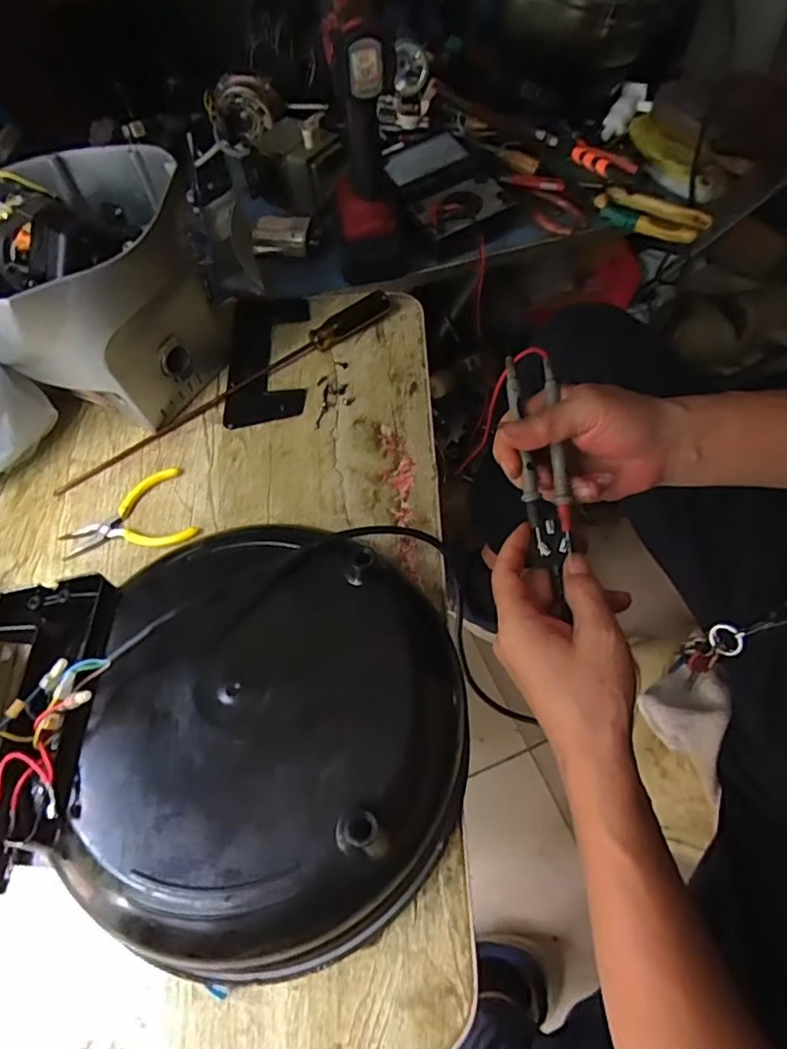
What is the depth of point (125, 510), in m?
0.542
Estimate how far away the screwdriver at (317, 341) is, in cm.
60.7
